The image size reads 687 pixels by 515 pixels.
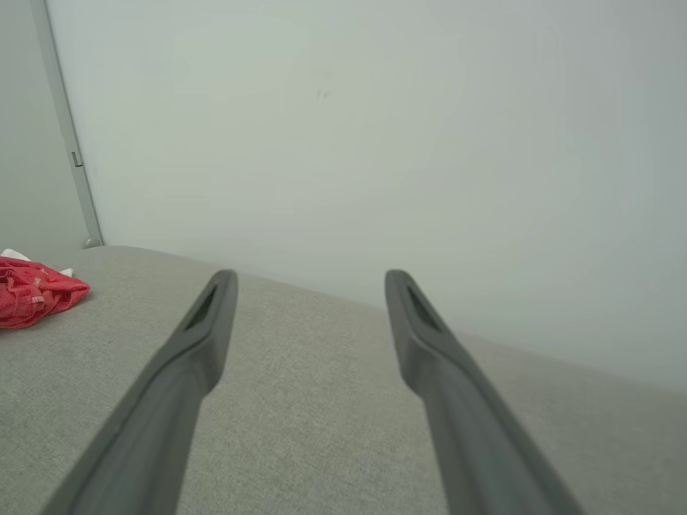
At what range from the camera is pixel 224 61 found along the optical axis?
619mm

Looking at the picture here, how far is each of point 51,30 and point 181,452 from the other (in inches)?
41.46

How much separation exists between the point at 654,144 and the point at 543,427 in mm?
361

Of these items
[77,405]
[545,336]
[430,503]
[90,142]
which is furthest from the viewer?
[90,142]

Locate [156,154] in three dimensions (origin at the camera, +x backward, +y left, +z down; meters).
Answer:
(-0.749, 0.396, -0.221)

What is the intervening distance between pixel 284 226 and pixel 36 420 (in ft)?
1.566

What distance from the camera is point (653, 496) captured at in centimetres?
26.1

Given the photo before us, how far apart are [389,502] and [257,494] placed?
0.282 ft

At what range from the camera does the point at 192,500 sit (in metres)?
0.227

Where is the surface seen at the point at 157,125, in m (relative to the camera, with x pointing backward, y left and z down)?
(-0.721, 0.380, -0.270)

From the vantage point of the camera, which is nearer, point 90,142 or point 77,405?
point 77,405

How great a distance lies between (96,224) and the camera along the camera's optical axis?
3.013ft

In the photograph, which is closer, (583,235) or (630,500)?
(630,500)

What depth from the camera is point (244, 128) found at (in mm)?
647

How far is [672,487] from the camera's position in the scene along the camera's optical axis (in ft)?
0.881

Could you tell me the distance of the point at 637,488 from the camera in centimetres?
26.5

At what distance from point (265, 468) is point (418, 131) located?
0.466 meters

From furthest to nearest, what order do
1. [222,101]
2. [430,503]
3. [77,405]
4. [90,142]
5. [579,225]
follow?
[90,142] → [222,101] → [579,225] → [77,405] → [430,503]

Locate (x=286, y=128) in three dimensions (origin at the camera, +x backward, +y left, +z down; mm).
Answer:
(-616, 96, -218)

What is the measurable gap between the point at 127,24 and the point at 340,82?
46.5cm

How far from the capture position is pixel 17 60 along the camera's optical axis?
68.6 cm

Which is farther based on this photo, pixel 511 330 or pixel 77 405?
pixel 511 330

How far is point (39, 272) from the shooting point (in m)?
0.414
